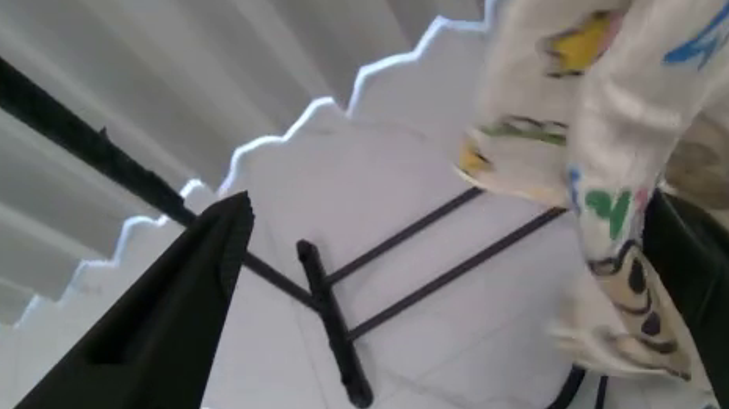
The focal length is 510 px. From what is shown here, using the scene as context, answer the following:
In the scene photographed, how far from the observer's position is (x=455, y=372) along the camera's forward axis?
0.889 meters

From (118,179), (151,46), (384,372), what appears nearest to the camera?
(118,179)

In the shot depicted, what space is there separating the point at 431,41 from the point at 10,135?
1.016 meters

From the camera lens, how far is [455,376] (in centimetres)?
88.4

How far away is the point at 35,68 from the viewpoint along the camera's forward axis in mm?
1094

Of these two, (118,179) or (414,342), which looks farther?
(414,342)

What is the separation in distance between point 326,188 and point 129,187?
2.079 ft

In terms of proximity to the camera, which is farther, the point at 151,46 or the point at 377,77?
the point at 377,77

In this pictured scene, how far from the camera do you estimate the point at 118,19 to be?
1099 millimetres

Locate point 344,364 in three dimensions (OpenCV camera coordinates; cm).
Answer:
(-3.8, 30.3, 95.5)

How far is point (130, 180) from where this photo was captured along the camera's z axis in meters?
0.653

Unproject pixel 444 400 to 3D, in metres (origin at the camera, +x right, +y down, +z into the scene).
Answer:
(0.140, 0.344, 0.871)

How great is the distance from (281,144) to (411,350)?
0.708 meters

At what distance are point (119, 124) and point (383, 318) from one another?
76.3cm

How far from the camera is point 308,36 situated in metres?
1.253

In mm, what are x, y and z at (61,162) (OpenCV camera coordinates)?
(-719, -99, 1272)

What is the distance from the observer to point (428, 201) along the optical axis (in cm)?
111.1

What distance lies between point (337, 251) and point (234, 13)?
58.0 cm

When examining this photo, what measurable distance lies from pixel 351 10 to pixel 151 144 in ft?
1.928

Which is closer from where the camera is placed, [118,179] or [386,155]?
[118,179]

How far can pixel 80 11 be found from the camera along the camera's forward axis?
3.492 feet

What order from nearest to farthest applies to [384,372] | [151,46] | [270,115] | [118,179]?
[118,179] < [384,372] < [151,46] < [270,115]

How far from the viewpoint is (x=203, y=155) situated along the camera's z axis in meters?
1.363
